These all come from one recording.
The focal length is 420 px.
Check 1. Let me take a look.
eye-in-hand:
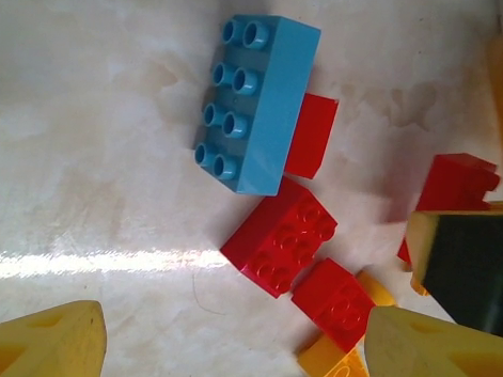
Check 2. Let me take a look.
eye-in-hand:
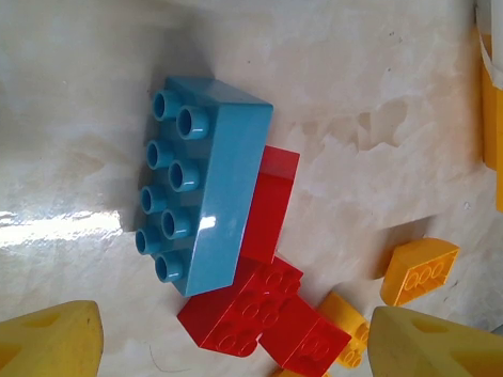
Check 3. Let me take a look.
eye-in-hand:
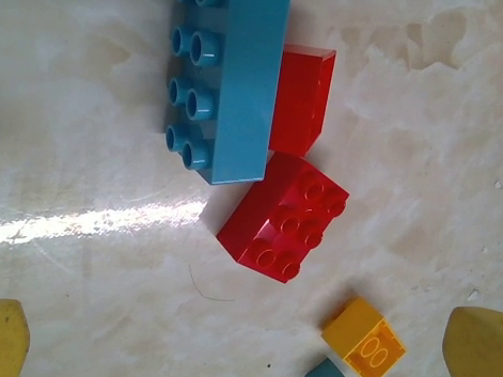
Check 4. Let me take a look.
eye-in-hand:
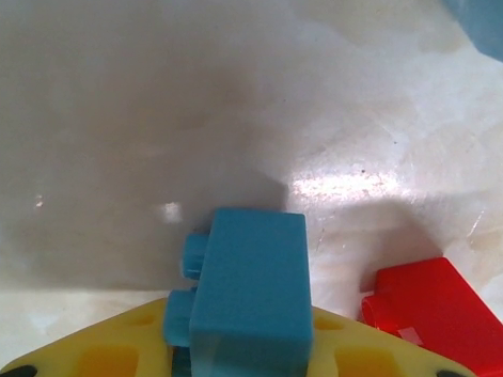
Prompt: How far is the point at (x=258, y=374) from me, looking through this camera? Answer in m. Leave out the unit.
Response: 0.070

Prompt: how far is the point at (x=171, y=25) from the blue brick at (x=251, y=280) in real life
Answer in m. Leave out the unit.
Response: 0.045

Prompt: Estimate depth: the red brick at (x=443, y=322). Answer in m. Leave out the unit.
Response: 0.098

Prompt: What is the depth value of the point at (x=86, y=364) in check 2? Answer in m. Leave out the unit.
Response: 0.086

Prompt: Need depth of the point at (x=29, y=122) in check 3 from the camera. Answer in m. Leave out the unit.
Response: 0.124

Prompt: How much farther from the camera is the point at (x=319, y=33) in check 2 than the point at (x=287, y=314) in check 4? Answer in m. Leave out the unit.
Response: 0.093

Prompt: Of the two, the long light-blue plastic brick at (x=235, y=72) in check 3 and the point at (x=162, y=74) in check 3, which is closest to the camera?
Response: long light-blue plastic brick at (x=235, y=72) in check 3

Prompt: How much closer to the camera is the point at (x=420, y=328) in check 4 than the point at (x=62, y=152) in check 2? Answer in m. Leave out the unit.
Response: 0.022

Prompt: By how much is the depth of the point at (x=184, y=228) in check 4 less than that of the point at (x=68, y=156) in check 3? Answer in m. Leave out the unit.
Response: 0.042

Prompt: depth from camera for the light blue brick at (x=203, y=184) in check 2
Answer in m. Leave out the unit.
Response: 0.118

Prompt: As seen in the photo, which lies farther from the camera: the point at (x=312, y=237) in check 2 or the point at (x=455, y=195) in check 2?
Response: point at (x=455, y=195) in check 2

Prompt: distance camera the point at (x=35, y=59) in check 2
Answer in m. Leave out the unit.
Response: 0.105

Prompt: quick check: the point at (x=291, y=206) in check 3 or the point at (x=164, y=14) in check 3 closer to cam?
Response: point at (x=164, y=14) in check 3

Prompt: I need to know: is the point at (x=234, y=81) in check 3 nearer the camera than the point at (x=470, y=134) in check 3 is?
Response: yes

